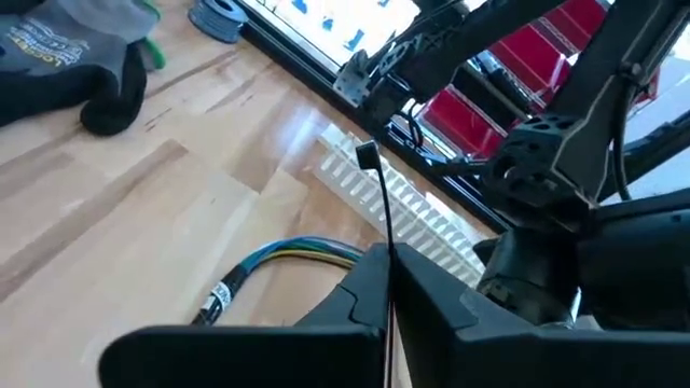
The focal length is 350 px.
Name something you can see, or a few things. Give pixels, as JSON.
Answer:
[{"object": "thin black ziptie", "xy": [369, 156]}]

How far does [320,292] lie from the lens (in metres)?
0.295

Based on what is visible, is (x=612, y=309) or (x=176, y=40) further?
(x=176, y=40)

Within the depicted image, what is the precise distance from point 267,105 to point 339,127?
4.76 inches

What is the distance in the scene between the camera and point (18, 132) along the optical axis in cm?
22.1

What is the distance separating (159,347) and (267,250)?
244 millimetres

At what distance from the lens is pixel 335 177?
39.5cm

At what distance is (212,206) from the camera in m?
0.281

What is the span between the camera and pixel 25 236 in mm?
187

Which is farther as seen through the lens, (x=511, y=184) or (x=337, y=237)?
(x=337, y=237)

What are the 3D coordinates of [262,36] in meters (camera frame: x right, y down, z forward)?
(-0.129, -0.244, 0.524)

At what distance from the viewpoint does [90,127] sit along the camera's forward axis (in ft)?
0.828

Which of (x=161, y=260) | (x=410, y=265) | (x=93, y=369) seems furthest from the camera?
(x=161, y=260)

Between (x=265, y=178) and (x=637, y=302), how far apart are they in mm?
294

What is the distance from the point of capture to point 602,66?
0.254 m

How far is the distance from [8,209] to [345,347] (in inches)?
9.54

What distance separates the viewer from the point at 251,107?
0.415 m

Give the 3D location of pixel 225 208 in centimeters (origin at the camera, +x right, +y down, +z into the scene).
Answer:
(-10.1, 0.9, 28.9)
